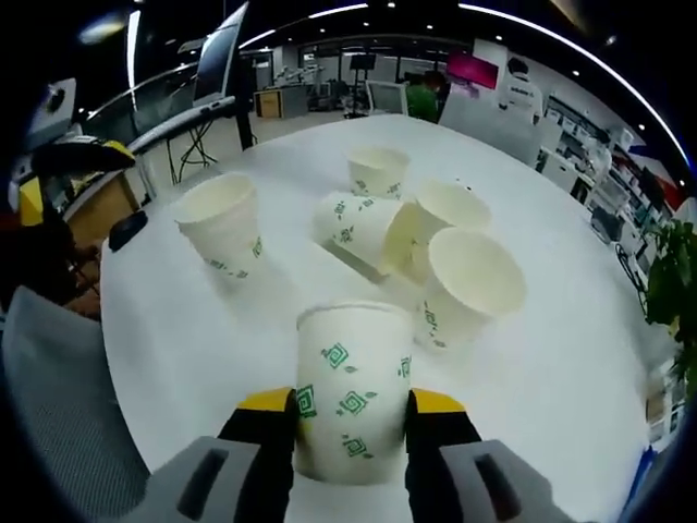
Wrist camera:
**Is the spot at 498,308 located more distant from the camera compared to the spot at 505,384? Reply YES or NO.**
NO

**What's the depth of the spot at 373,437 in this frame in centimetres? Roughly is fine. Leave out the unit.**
7

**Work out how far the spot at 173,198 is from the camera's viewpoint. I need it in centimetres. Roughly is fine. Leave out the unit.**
34

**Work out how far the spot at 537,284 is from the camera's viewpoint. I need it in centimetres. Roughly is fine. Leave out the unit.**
23

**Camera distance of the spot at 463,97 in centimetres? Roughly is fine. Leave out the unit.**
66

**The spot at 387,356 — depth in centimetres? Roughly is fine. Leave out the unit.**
9

